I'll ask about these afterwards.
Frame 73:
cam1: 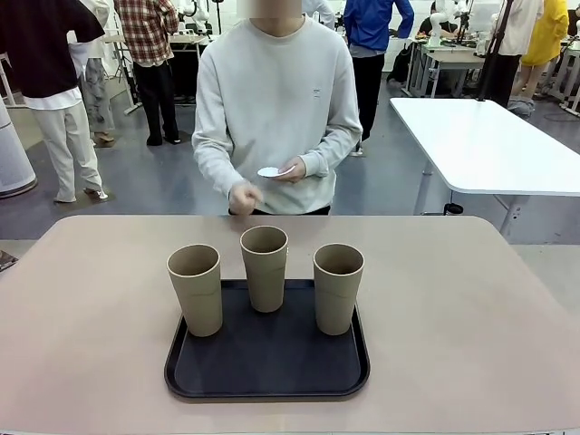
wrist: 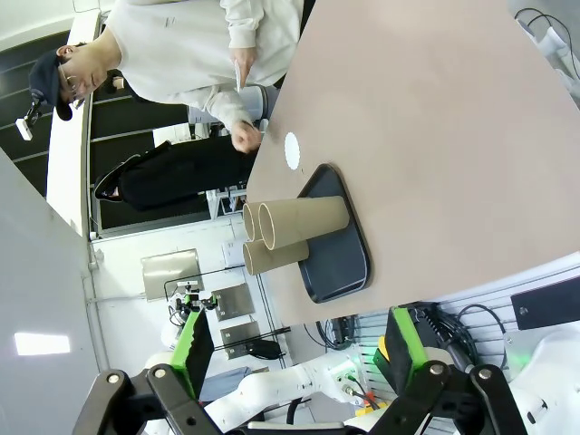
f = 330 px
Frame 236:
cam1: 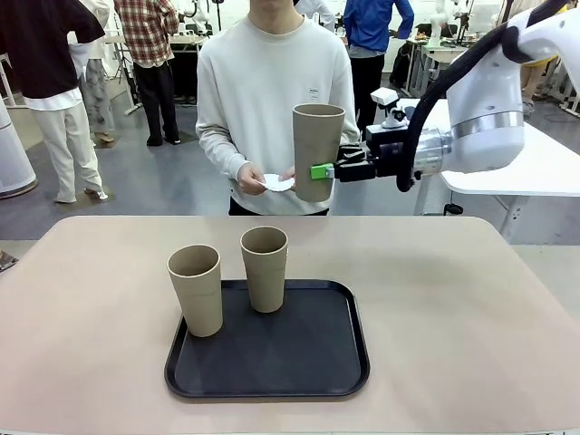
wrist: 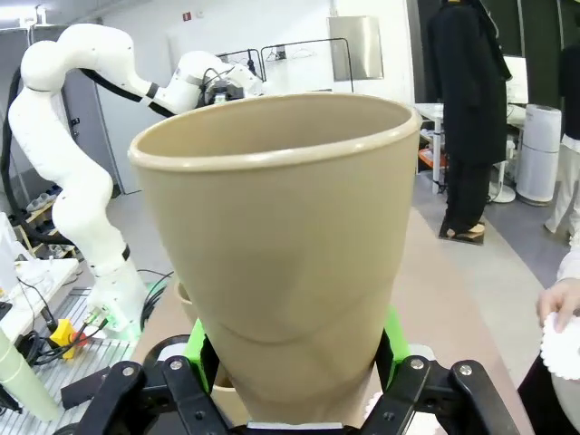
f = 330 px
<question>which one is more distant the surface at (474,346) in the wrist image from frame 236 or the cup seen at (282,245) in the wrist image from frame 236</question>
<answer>The surface at (474,346) in the wrist image from frame 236.</answer>
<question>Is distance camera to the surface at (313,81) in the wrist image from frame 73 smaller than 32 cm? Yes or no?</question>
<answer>No.</answer>
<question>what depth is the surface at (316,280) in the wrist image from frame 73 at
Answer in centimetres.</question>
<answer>82.2 cm.</answer>
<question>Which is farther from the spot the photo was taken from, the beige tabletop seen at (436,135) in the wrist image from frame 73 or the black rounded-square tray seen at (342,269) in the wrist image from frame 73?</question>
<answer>The black rounded-square tray.</answer>
